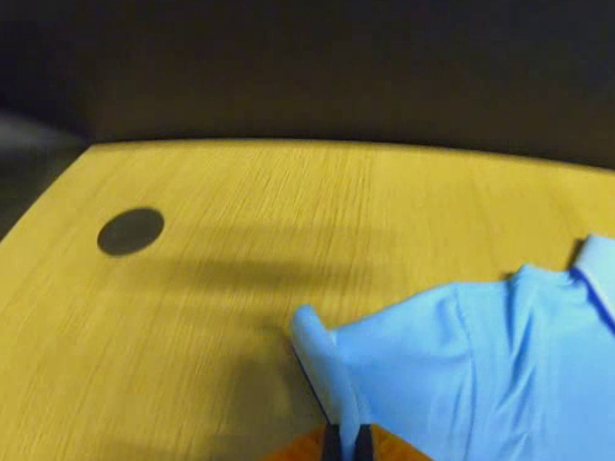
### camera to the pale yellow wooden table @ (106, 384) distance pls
~18.2 centimeters

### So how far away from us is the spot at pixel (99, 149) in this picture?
~38.6 centimeters

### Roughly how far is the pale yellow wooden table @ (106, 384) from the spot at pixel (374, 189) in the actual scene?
~23.8 centimeters

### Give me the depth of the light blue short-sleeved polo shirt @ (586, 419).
~13.6 centimeters

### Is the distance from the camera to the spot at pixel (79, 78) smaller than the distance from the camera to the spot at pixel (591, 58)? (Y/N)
N

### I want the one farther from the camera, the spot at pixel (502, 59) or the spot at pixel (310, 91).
the spot at pixel (310, 91)

